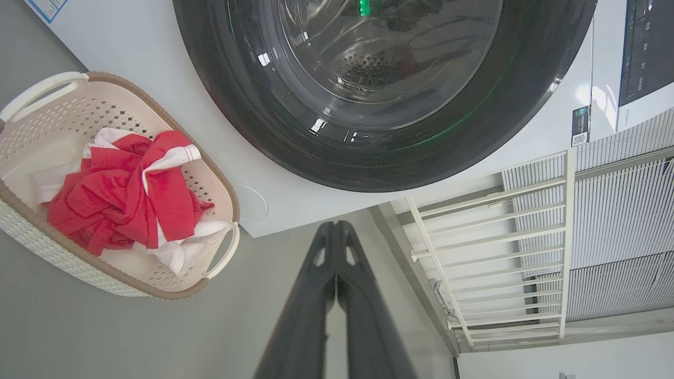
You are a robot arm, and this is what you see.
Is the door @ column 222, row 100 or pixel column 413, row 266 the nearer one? the door @ column 222, row 100
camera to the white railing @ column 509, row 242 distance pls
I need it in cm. 176.6 cm
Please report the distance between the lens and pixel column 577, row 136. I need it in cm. 41.1 cm
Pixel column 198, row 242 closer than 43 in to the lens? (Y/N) Y
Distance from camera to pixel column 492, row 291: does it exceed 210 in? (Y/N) N
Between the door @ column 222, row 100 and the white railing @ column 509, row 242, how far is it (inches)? 76.7 in
